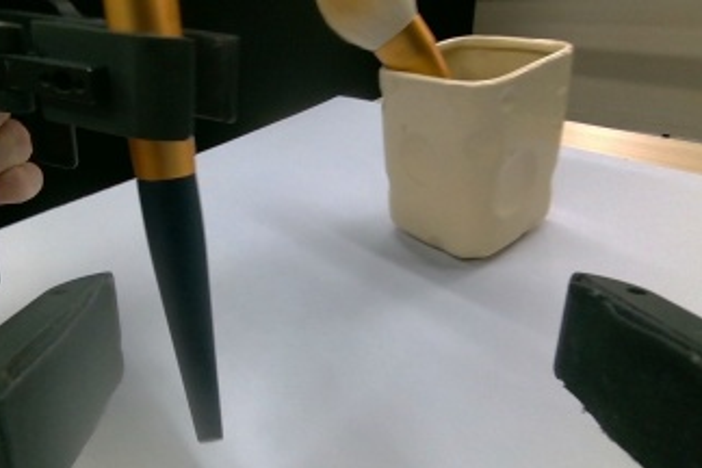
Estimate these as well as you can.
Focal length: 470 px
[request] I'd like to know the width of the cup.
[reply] The breadth of the cup is about 9.4 centimetres.
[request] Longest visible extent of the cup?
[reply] In real life, the cup is about 13.6 centimetres long.
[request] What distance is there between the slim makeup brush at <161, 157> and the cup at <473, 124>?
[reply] The distance separating the slim makeup brush at <161, 157> and the cup at <473, 124> is roughly 16.9 centimetres.
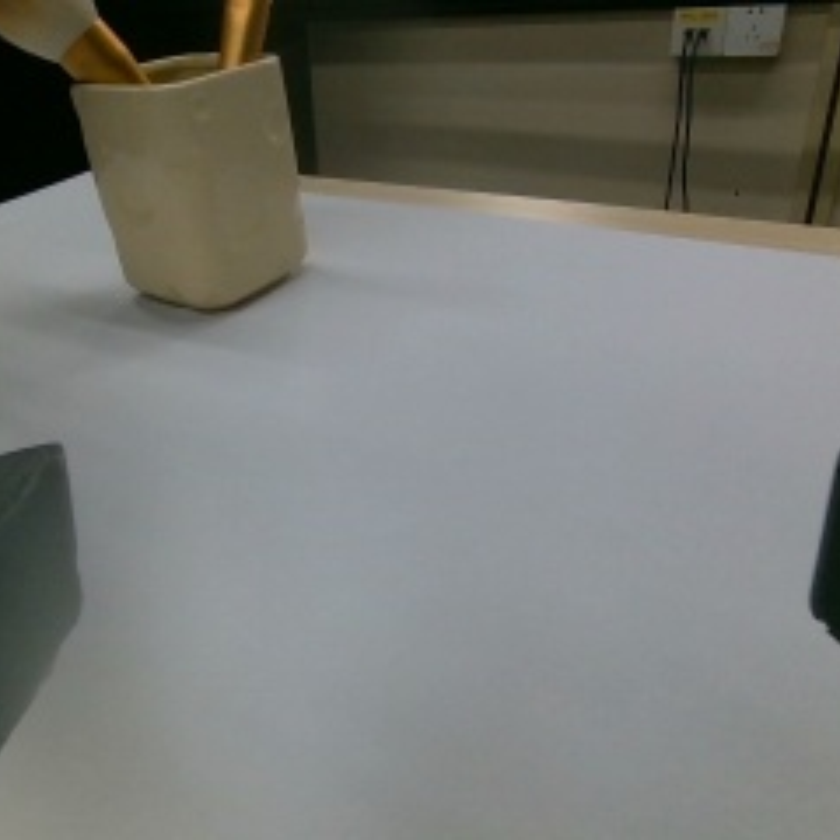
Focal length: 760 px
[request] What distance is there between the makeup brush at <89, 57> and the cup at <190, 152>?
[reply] The distance separating the makeup brush at <89, 57> and the cup at <190, 152> is roughly 6.8 centimetres.
